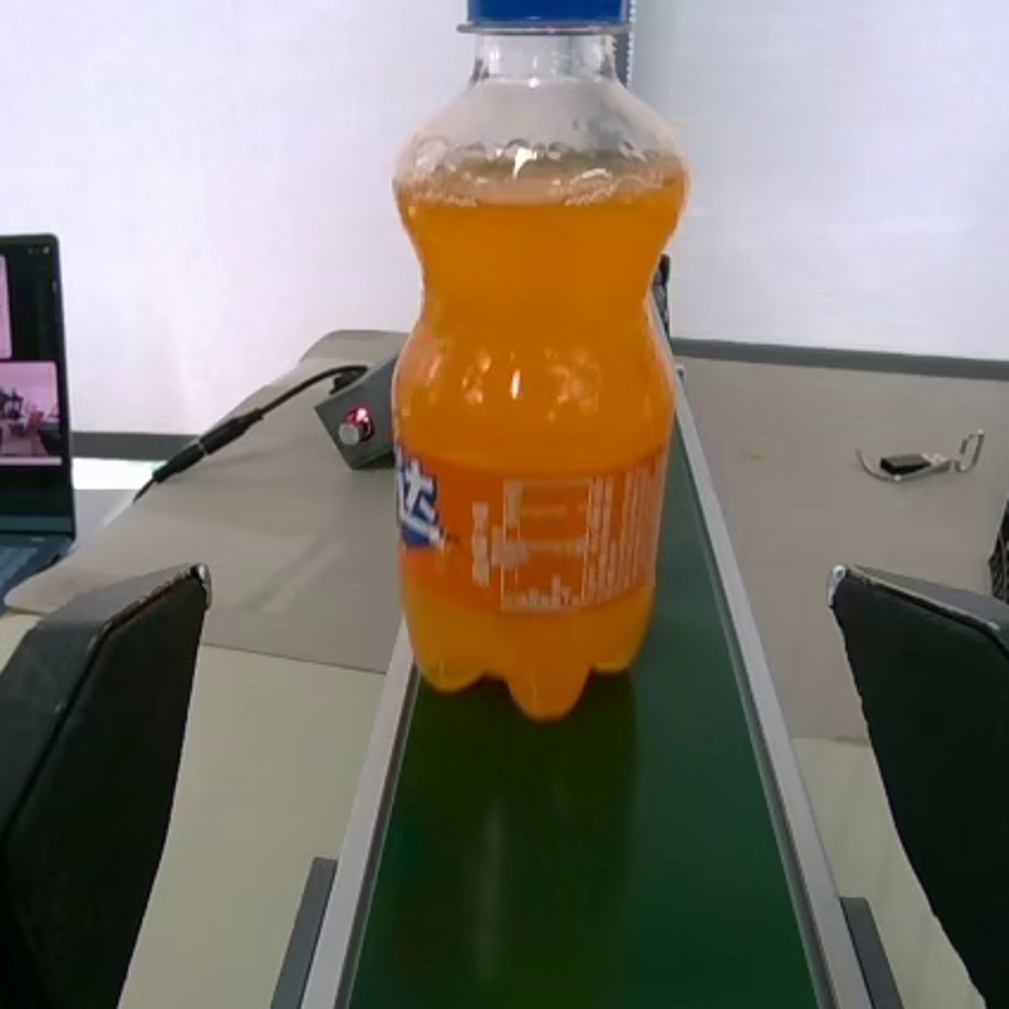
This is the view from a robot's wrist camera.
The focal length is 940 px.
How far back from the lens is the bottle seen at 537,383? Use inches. 7.4 in
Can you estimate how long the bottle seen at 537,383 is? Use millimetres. 140 mm
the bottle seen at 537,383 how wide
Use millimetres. 60 mm
